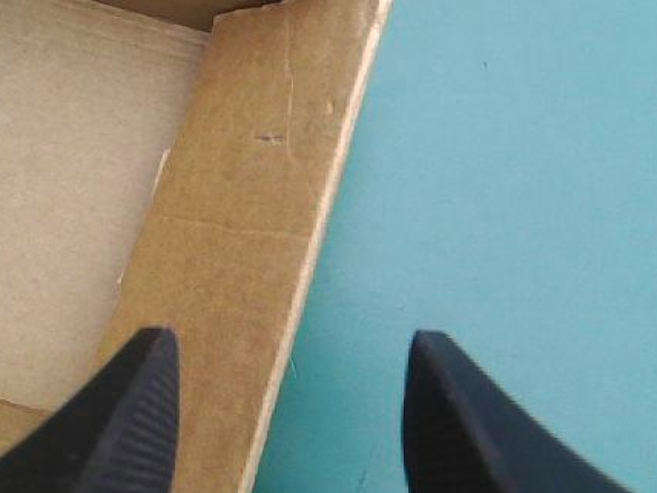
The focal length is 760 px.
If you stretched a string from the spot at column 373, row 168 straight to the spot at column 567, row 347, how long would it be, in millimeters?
Approximately 110 millimetres.
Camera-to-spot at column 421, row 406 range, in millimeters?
Approximately 111 millimetres.
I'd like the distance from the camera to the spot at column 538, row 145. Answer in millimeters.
Approximately 338 millimetres.
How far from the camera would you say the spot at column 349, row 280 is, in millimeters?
Approximately 328 millimetres.
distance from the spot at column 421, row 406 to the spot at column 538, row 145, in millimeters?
Approximately 249 millimetres.
